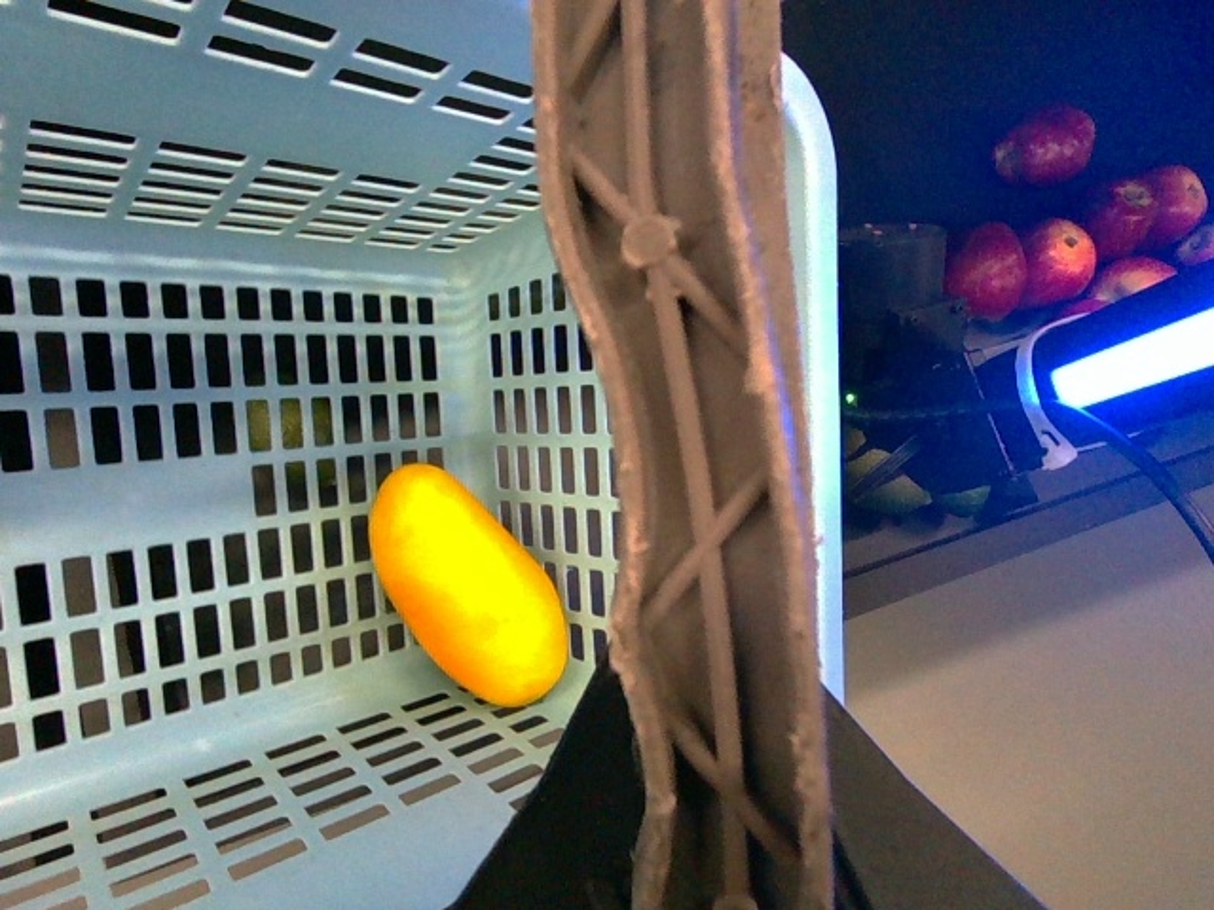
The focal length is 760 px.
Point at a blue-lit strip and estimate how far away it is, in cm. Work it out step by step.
Pixel: (1139, 349)
Edges: (1130, 340), (1148, 388)
Apparent size = √((1148 − 1130)² + (388 − 340)²) = 51 px
Physical size ≈ 2.5 cm
Depth = focal length × physical size ÷ apparent size = 760 × 2.5 ÷ 51 = 37.3 cm
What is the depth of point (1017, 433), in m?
0.38
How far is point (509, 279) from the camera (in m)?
0.34
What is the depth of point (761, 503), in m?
0.07
